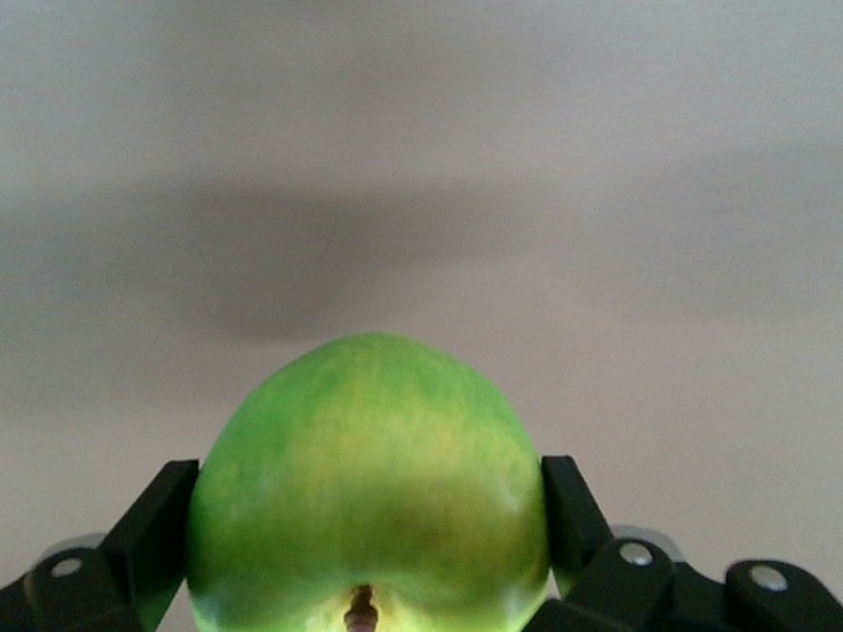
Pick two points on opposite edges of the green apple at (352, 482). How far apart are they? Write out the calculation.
True span ≈ 7.2 cm
Edges: (198, 482), (540, 482)
Span in pixels = 540 - 198 = 342 px
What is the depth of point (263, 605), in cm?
11.8
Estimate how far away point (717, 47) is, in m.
0.25
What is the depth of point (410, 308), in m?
0.32
